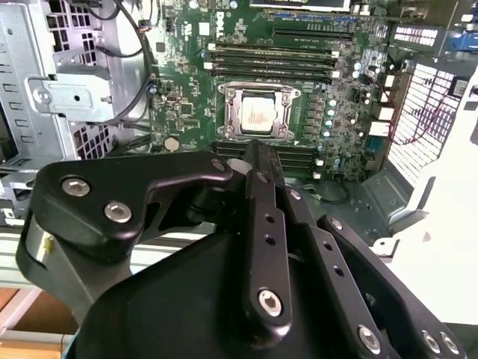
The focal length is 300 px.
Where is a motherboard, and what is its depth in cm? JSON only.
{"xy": [284, 76], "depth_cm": 35.8}
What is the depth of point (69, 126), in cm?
32.4
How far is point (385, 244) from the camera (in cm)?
29.0
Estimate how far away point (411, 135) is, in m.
0.310
